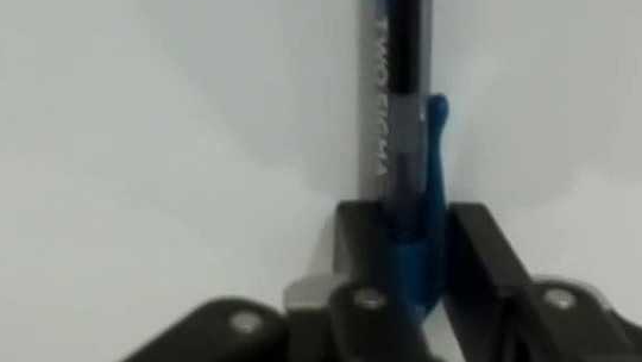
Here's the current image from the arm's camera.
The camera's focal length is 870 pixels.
So how far away from us is the point at (378, 35) in this picture? About 15.8 cm.
In this picture, how far from the camera is the point at (172, 289)? The point at (172, 289) sits about 17.5 cm away.
What's the distance to the point at (614, 208) from the camera position? The point at (614, 208) sits about 17.6 cm away.
What's the spatial distance between the point at (338, 343) and the point at (378, 35)? That's roughly 6.3 cm.
Which is farther out, the point at (338, 343) or the point at (382, 218)? The point at (382, 218), it's more distant.
